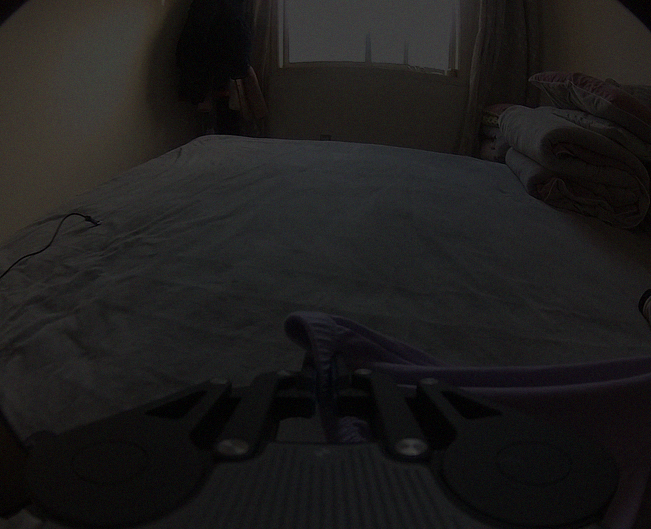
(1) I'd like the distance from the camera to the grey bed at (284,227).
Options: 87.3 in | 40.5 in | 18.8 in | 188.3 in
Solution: 18.8 in
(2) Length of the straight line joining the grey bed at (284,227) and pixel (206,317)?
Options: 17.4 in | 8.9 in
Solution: 8.9 in
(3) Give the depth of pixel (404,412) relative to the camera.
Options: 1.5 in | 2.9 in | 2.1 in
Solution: 2.9 in
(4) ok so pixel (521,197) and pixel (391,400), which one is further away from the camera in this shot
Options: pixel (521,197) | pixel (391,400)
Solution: pixel (521,197)
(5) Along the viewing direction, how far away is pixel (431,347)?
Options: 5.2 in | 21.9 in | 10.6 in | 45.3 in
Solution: 10.6 in
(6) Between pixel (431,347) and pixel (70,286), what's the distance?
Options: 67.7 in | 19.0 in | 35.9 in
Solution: 19.0 in
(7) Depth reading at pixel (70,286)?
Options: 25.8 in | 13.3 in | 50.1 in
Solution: 13.3 in
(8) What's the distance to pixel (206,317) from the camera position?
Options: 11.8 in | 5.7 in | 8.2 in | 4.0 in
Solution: 11.8 in
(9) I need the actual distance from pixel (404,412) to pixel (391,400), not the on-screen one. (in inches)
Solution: 0.3 in
